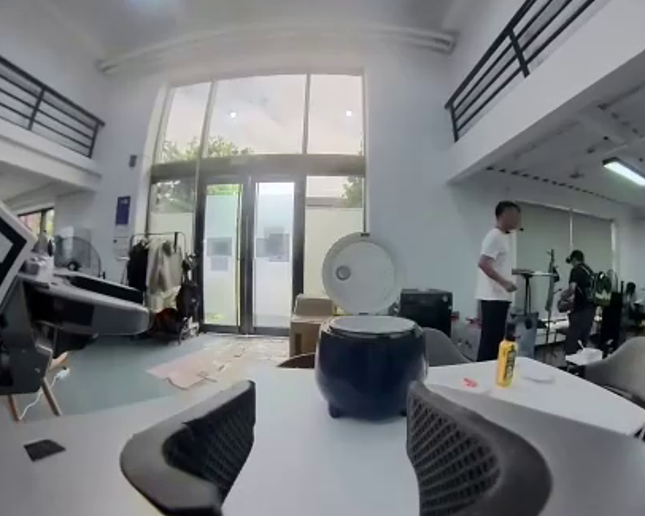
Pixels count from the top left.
> Estimate how far from the lens the spot at pixel (315,256) is.
509 centimetres
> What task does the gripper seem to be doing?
Possibly opening or closing a rice cooker.
> How far off is the spot at pixel (385,180) from whoever took this picture?
475 centimetres
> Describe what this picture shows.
A gripper reaches over a white table with an open, dark rice cooker on it, in a bright, high-ceilinged room with tall glass doors and a few people on the right.
> Compute the depth of the cooker near (369,365) in camera coordinates.
64 centimetres
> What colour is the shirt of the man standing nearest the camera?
His shirt is white.
